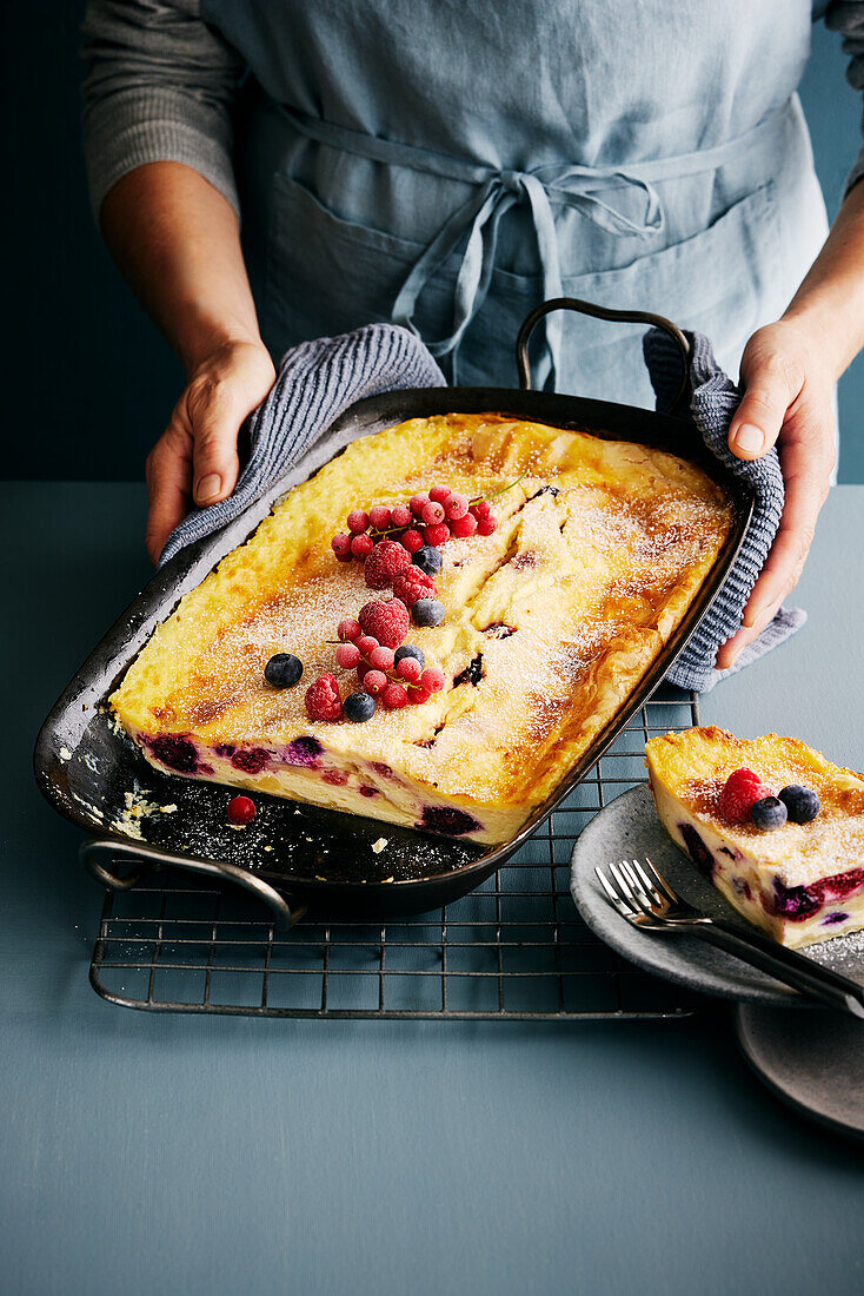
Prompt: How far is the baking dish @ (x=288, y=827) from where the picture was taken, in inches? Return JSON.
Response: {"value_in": 32.7}

